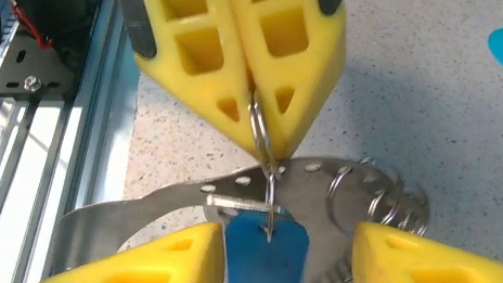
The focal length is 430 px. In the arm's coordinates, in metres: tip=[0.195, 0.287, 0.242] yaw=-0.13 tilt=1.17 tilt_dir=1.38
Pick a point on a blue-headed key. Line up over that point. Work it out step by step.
Blue-headed key: pixel (265, 269)
Where the gripper would land: (282, 262)
Offset right in the image: about -0.004 m
Offset up in the image: about -0.002 m
Image right, in the arm's axes = (cos(yaw), sin(yaw)) = (cos(-0.13), sin(-0.13)) = (0.992, -0.130)
Image up, in the arm's axes = (-sin(yaw), cos(yaw)) = (0.130, 0.992)
Move = offset right * image right + offset up * image up = -0.004 * (0.992, -0.130) + (-0.002) * (0.130, 0.992) = (-0.004, -0.001) m
Goal = tip + move = (0.195, 0.287) + (-0.004, -0.001) = (0.191, 0.286) m
Length of the move = sqrt((-0.004)^2 + (-0.001)^2) = 0.004 m
Lined up to begin with (within 0.02 m)? 0.004 < 0.02, so yes
